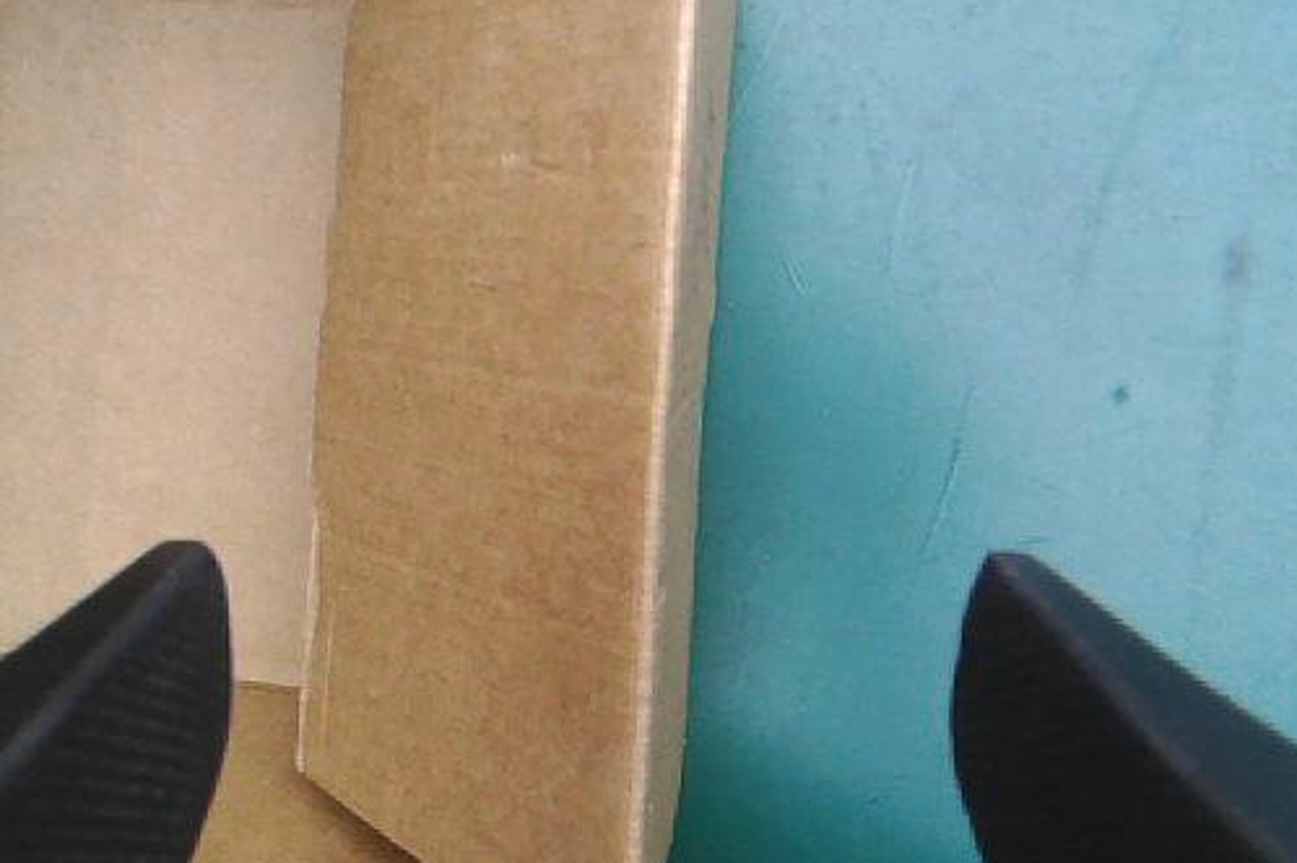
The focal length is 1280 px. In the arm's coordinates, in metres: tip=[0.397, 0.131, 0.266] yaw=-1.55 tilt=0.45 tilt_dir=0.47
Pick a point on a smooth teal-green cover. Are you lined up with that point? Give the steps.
Smooth teal-green cover: pixel (1069, 224)
Going straight down, the gripper lands at: (740, 471)
Gap right in the image: about 0.072 m
Gap up in the image: about 0.058 m
Image right, in the arm's axes = (cos(yaw), sin(yaw)) = (cos(-1.55), sin(-1.55)) = (0.021, -1.000)
Image up, in the arm's axes = (-sin(yaw), cos(yaw)) = (1.000, 0.021)
Move = gap right * image right + gap up * image up = 0.072 * (0.021, -1.000) + 0.058 * (1.000, 0.021) = (0.060, -0.071) m
New position = tip + move = (0.397, 0.131) + (0.060, -0.071) = (0.457, 0.060) m
Length of the move = sqrt(0.060^2 + (-0.071)^2) = 0.093 m
Lined up (within 0.02 m)? 0.093 >= 0.02, so no
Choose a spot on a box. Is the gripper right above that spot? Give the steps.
Box: pixel (256, 94)
Going straight down, the gripper lands at: (740, 471)
Gap right in the image: about -0.121 m
Gap up in the image: about 0.090 m
Image right, in the arm's axes = (cos(yaw), sin(yaw)) = (cos(-1.55), sin(-1.55)) = (0.021, -1.000)
Image up, in the arm's axes = (-sin(yaw), cos(yaw)) = (1.000, 0.021)
Move = gap right * image right + gap up * image up = -0.121 * (0.021, -1.000) + 0.090 * (1.000, 0.021) = (0.087, 0.123) m
New position = tip + move = (0.397, 0.131) + (0.087, 0.123) = (0.484, 0.254) m
Length of the move = sqrt(0.087^2 + 0.123^2) = 0.151 m
Lined up (within 0.02 m)? 0.151 >= 0.02, so no
